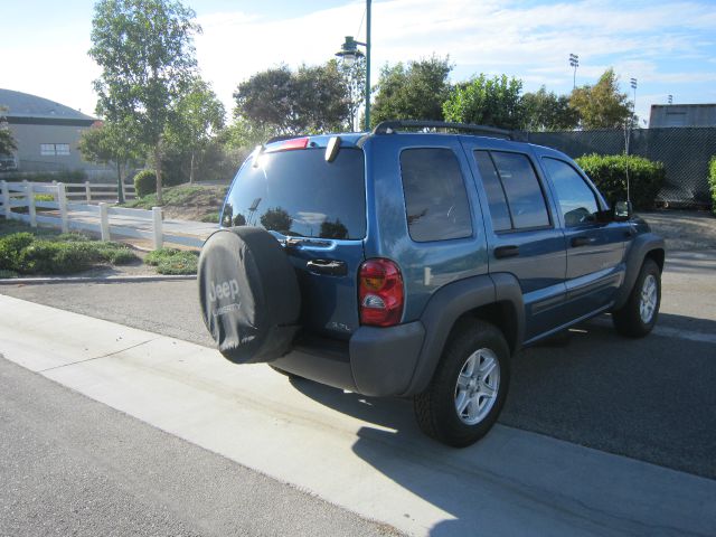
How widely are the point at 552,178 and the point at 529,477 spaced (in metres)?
2.37

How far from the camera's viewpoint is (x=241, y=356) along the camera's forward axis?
11.0 feet

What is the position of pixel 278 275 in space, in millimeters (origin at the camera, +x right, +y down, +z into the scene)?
(-467, 42, 3254)

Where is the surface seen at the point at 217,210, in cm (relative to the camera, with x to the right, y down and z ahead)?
(-476, -195, 1888)

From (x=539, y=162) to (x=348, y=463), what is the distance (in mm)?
2675

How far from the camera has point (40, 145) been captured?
179 ft

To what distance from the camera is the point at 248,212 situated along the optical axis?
399 cm

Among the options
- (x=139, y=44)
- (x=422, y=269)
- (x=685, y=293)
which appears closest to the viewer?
(x=422, y=269)

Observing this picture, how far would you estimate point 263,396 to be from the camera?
4.44m

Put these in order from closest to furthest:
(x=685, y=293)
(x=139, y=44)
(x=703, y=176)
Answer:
(x=685, y=293) < (x=703, y=176) < (x=139, y=44)

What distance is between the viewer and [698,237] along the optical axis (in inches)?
448

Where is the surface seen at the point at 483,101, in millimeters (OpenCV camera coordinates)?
(3555, -4724, 15734)

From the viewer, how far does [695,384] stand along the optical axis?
14.3 ft

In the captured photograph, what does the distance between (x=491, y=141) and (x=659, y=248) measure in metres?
2.86

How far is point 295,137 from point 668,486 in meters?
3.14

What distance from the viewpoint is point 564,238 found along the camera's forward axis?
171 inches

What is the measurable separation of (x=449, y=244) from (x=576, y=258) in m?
1.67

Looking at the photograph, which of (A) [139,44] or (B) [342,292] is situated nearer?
(B) [342,292]

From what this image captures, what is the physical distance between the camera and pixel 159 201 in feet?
72.5

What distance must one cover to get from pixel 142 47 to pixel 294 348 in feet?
67.7

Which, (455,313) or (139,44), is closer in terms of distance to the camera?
(455,313)

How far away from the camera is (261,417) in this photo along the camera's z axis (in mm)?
4066

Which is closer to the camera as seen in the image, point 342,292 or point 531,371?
point 342,292
